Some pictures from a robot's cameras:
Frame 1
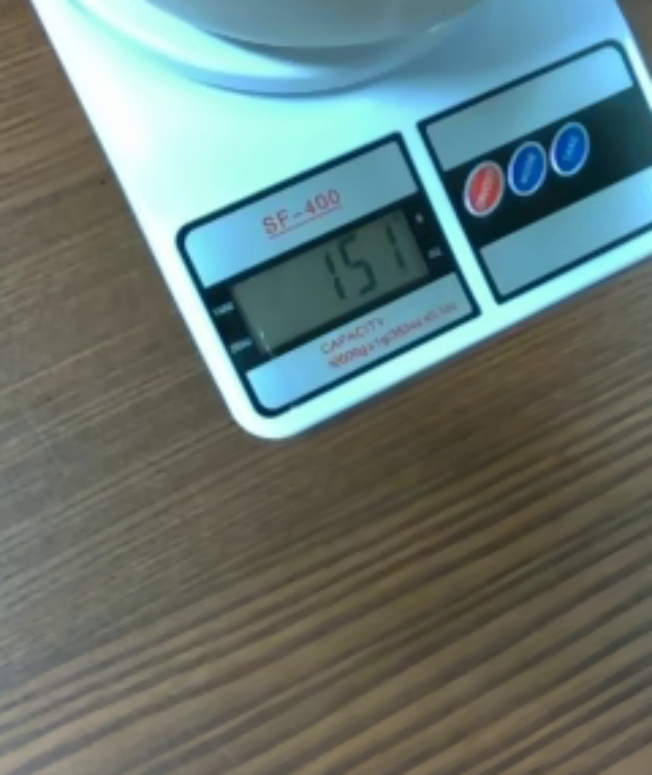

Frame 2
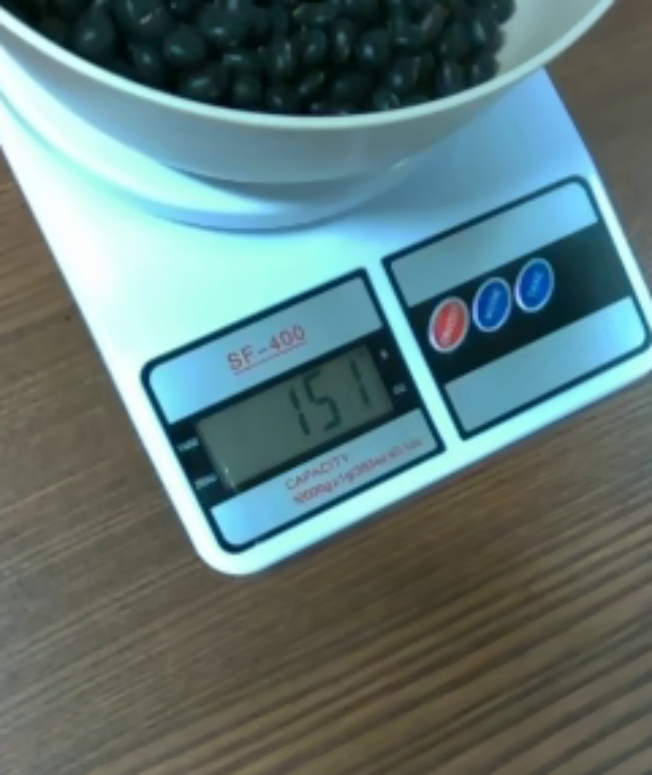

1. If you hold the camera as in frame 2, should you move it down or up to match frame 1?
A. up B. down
B
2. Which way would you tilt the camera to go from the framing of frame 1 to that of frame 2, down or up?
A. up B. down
A
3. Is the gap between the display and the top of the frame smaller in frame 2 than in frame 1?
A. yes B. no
B
